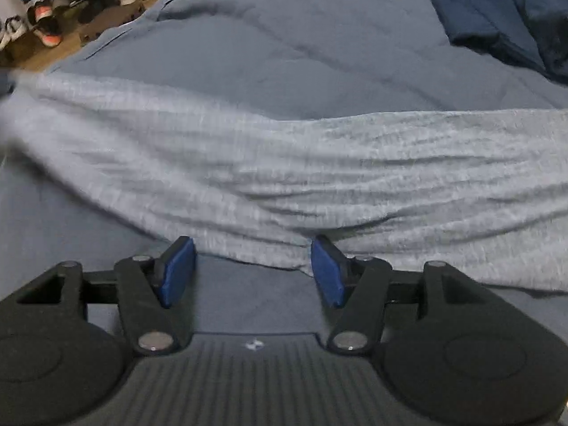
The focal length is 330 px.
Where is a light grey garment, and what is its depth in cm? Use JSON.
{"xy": [508, 195], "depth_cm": 13.1}
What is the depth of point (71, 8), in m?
1.35
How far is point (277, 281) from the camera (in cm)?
14.2
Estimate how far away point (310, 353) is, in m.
0.05
